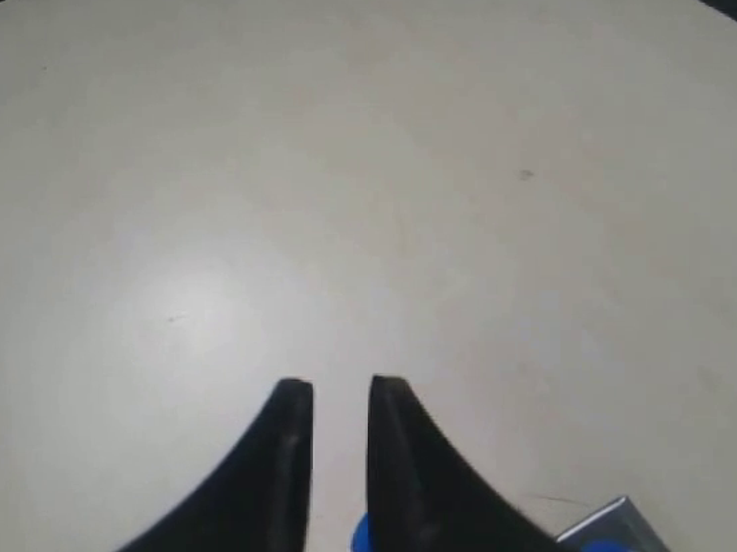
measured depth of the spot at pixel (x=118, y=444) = 31 cm
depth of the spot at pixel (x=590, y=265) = 34 cm
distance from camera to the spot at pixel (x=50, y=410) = 32 cm
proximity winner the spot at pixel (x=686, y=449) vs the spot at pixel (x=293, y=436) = the spot at pixel (x=293, y=436)
